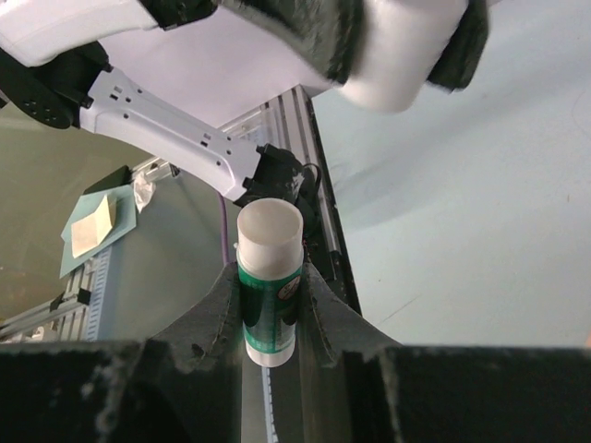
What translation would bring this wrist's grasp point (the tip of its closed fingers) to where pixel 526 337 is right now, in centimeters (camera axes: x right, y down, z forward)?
(23.2, 9.4, 24.4)

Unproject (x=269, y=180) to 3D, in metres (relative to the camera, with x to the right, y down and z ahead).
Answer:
(-0.032, -0.048, 0.470)

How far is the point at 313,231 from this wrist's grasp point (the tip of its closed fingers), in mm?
410

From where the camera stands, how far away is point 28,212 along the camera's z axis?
51.12 inches

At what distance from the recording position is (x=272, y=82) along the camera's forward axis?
0.745 metres

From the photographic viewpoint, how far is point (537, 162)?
1.540 ft

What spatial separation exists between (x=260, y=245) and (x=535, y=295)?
0.397m

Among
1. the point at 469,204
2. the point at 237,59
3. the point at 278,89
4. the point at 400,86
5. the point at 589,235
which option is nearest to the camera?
the point at 400,86

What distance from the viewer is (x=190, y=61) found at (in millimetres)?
688

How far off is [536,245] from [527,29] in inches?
13.10

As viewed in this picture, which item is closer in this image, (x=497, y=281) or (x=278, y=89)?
(x=497, y=281)

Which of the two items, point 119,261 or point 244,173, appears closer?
point 244,173

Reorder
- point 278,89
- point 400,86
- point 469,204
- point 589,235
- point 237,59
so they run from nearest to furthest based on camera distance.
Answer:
1. point 400,86
2. point 589,235
3. point 469,204
4. point 237,59
5. point 278,89

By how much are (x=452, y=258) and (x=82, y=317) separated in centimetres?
65.0

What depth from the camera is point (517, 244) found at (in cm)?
43.8

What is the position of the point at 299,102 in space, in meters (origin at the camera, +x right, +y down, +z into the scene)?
(0.006, -0.215, 0.723)

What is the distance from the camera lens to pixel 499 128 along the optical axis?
515 mm

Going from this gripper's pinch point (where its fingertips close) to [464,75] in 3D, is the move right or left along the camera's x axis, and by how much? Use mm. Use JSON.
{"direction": "right", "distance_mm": 42}

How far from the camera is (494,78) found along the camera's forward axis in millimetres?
554

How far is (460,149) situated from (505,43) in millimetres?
182

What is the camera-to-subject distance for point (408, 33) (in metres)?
0.068

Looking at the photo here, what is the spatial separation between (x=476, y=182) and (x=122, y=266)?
2.057 feet

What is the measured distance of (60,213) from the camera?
1338 mm

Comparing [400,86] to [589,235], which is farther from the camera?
[589,235]

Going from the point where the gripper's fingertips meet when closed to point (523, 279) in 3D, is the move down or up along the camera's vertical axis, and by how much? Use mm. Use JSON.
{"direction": "down", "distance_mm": 42}

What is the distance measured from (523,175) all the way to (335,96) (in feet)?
1.103

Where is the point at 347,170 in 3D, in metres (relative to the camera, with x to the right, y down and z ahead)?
(0.077, -0.076, 0.599)
